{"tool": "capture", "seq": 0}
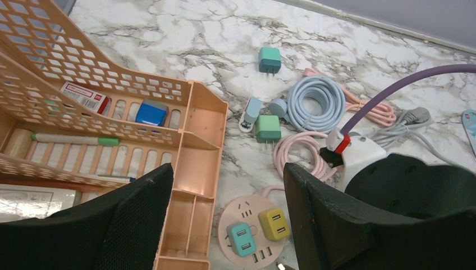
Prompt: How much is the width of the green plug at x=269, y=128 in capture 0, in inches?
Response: Around 1.8 inches.

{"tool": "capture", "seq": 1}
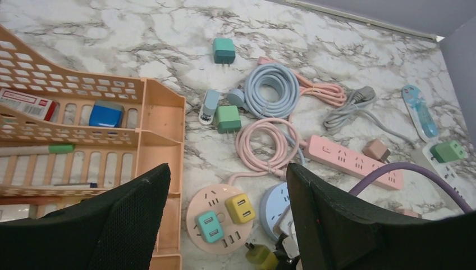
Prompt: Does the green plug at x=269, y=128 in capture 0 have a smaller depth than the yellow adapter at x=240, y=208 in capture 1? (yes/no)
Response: No.

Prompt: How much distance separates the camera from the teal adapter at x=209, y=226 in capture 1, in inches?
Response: Around 13.1 inches.

